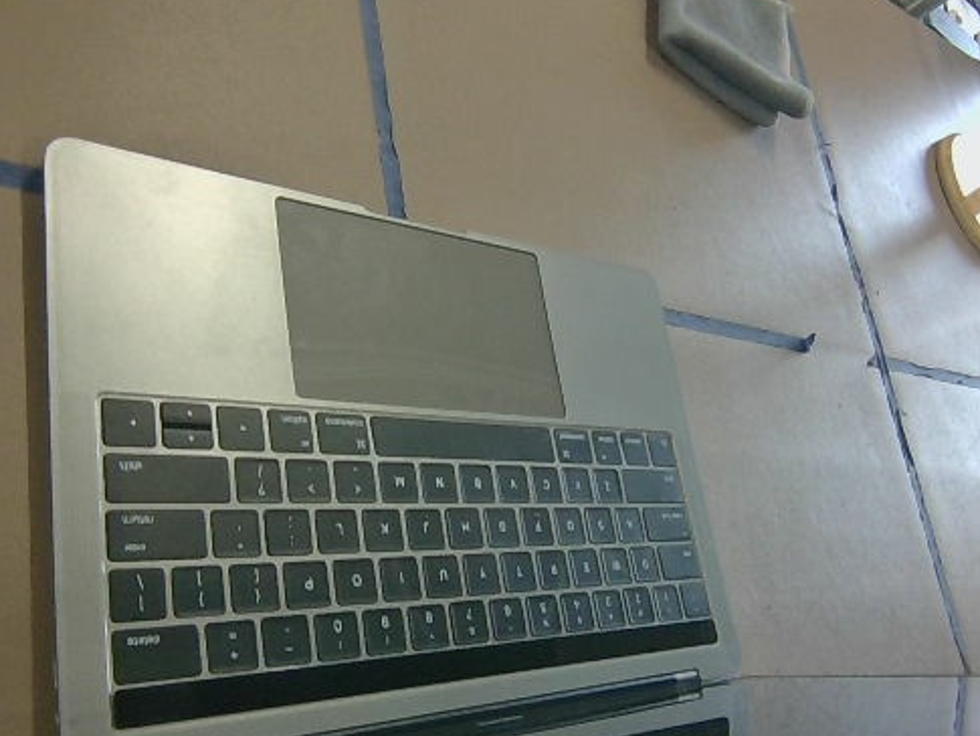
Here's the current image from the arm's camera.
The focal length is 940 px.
* **the keyboard at 302,557 width:** 104 mm.
* **the keyboard at 302,557 distance from lens:** 333 mm.
